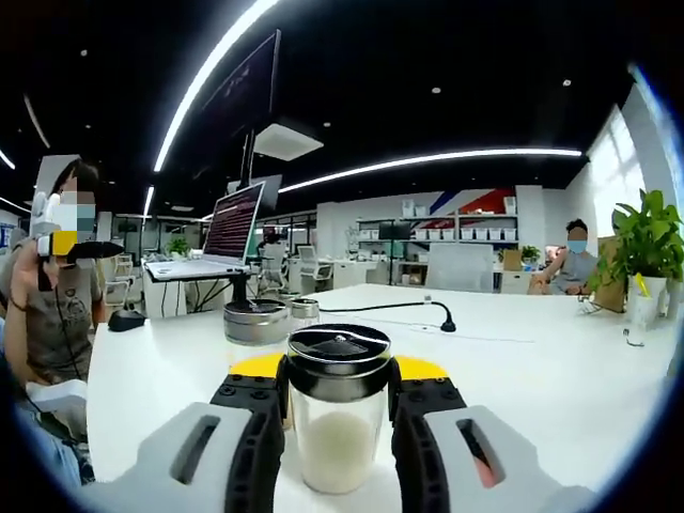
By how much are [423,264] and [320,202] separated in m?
3.13

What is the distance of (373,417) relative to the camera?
9.9 centimetres

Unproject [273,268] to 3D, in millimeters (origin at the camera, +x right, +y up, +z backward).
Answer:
(-843, -163, -2747)

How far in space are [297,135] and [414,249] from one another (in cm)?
384.7

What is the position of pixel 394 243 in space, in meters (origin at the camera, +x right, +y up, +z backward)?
(1.083, 0.251, -4.378)

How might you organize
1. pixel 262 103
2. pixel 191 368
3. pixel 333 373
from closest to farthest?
pixel 333 373 < pixel 191 368 < pixel 262 103

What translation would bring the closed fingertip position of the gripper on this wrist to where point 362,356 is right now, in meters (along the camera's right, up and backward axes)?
(-0.001, 0.008, 0.029)

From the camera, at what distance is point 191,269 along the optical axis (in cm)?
49.6

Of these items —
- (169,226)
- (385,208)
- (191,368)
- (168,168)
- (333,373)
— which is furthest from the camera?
(385,208)

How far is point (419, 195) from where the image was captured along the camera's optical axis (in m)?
5.32

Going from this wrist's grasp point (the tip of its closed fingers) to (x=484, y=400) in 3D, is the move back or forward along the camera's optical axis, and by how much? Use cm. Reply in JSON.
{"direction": "forward", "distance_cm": 5.6}

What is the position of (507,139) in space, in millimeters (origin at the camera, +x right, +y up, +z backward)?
(2651, 1849, -2483)

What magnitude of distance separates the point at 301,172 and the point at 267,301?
15.952ft

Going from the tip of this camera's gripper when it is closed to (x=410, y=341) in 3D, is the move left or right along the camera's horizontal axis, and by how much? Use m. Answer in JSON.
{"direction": "right", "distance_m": 0.127}

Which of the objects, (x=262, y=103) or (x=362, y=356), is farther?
(x=262, y=103)

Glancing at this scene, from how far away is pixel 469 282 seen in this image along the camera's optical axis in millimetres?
1245

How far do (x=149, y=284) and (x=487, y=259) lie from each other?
2583mm

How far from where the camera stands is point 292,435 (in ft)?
0.51

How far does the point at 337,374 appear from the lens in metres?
0.09

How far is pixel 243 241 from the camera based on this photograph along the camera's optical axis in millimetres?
578

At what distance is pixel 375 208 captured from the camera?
220.15 inches

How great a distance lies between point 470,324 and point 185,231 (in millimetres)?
5451

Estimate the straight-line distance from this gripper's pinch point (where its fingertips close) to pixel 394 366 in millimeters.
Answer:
35

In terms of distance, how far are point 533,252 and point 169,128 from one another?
16.935 ft

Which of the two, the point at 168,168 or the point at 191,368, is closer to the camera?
the point at 191,368

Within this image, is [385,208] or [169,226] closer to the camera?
[169,226]

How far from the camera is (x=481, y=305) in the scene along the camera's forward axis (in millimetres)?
656
